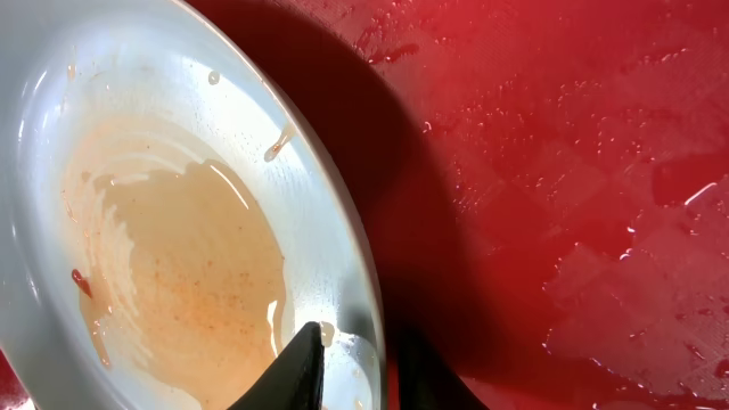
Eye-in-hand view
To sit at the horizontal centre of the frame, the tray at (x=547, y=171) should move left.
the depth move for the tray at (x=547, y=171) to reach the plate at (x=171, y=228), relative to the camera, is farther
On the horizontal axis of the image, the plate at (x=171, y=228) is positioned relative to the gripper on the left.
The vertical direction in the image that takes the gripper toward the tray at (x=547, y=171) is up.
